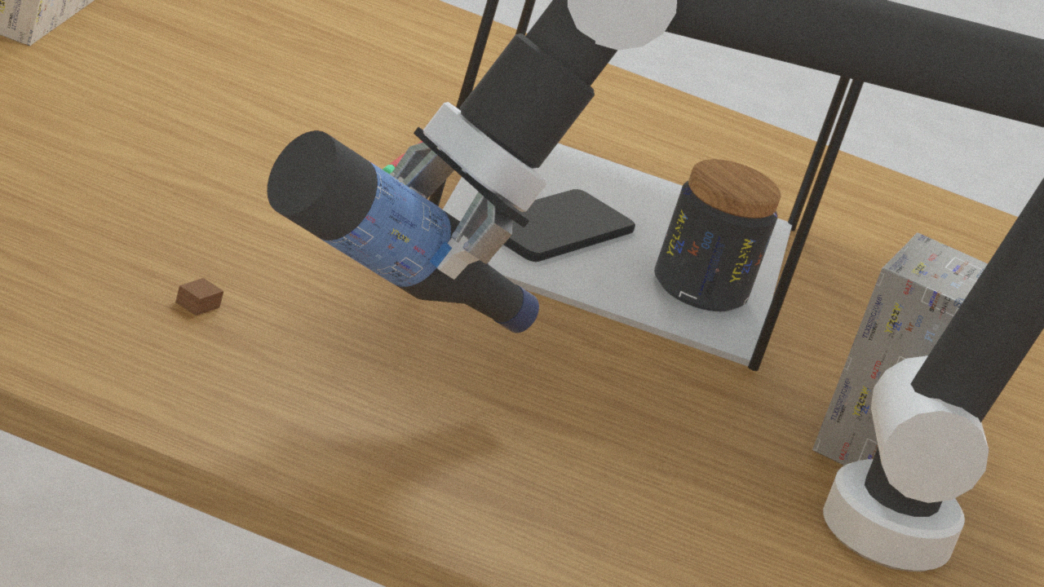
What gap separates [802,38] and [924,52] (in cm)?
7.9

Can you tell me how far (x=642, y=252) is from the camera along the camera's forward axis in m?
2.17

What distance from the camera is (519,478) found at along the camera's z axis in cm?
180.9

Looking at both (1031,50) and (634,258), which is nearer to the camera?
(1031,50)

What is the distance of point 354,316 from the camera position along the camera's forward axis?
1.95 m

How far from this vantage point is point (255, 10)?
7.889 feet

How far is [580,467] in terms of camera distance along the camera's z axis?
184.4 cm

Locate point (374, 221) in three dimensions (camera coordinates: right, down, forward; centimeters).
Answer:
(-9.5, -4.7, 171.8)

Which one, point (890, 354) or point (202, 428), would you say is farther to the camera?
point (890, 354)

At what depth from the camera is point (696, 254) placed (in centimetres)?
208.1

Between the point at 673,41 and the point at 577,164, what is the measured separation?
2.36m

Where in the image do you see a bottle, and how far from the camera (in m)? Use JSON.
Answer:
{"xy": [386, 227], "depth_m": 1.725}

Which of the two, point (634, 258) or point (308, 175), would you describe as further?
point (634, 258)

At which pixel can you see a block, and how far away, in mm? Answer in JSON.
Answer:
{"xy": [199, 296], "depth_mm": 1879}

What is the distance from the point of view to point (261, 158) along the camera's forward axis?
7.010 feet

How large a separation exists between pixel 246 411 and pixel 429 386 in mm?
156

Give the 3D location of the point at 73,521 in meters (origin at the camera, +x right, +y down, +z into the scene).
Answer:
(-0.479, 0.244, 2.843)

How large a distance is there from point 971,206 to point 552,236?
520mm

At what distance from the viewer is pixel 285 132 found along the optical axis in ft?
7.20
